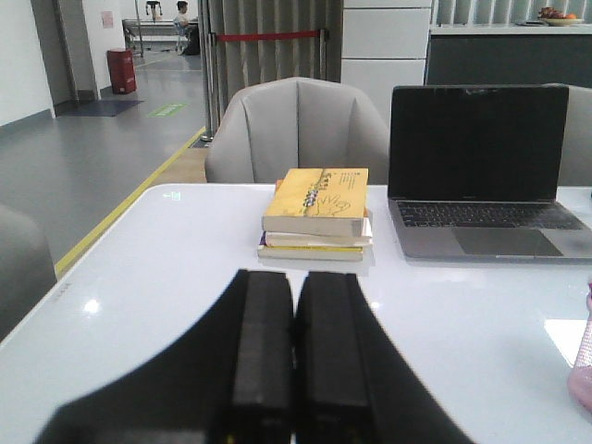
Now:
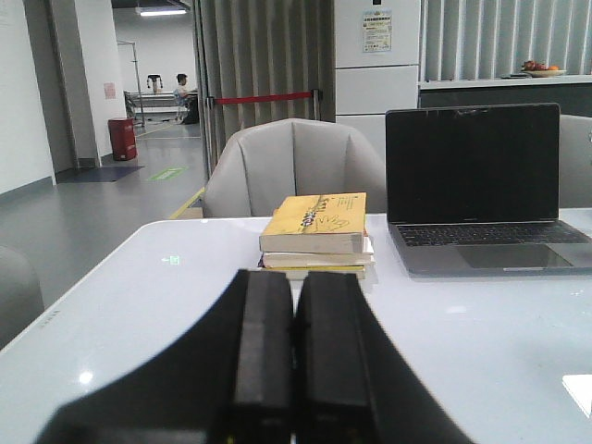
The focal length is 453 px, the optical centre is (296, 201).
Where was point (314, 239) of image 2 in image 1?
[316, 222]
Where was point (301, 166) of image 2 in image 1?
[304, 128]
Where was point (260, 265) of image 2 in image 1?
[262, 242]
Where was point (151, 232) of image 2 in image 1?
[155, 197]
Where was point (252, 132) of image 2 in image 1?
[255, 91]
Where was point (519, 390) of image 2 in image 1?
[497, 388]
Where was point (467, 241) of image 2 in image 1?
[464, 223]
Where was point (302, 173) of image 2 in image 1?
[306, 137]
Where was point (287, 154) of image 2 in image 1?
[291, 115]
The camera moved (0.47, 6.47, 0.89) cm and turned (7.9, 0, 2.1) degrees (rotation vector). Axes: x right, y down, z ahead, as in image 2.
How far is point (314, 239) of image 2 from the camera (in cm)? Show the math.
In image 1: (316, 222)
Lens distortion: small
Without the rotation = (316, 222) rotated by (-7.9, 0, -2.1) degrees = (318, 285)
Disparity in y = 285 - 239 = 46 px
Pixels from centre = 285 - 201 = 84 px
Depth = (focal length × move down - pixels from centre × move ahead) / disparity = (453 × 6.47 - 84 × 0.89) / 46 = (2930.91 - 74.76) / 46 = 2856.15 / 46 = 62.1 cm
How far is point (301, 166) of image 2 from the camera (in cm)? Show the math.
In image 1: (304, 128)
Lens distortion: small
Without the rotation = (304, 128) rotated by (-7.9, 0, -2.1) degrees = (302, 191)
Disparity in y = 191 - 166 = 25 px
Pixels from centre = 191 - 201 = -10 px
Depth = (focal length × move down - pixels from centre × move ahead) / disparity = (453 × 6.47 - (-10) × 0.89) / 25 = (2930.91 - (-8.9)) / 25 = 2939.81 / 25 = 117.6 cm
